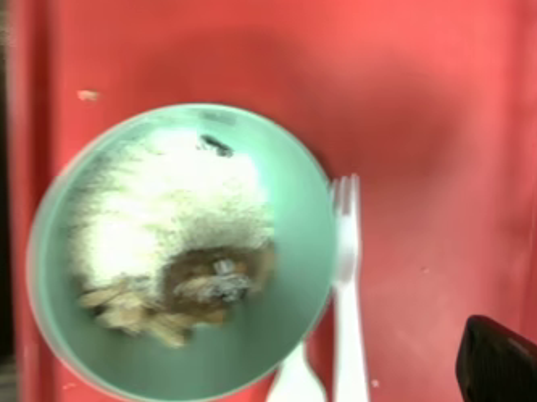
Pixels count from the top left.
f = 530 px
[request] From the wrist cam's point of view, where is the white plastic spoon at [295, 401] relative to the gripper's aim, horizontally and vertically?
[reply] Right by 1.5 inches / down by 6.3 inches.
[request] how far is the red tray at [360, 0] off the gripper centerline, left or right?
[reply] Right by 2.6 inches.
[request] Where along the depth axis is the red tray, counting from the camera?
[reply] Around 10.0 inches.
[request] does the pale green bowl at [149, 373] fall within 10 inches of gripper tips
Return a boolean.
[reply] True
[request] The red tray - up or down from the gripper's centerline in the wrist image?
[reply] Up.
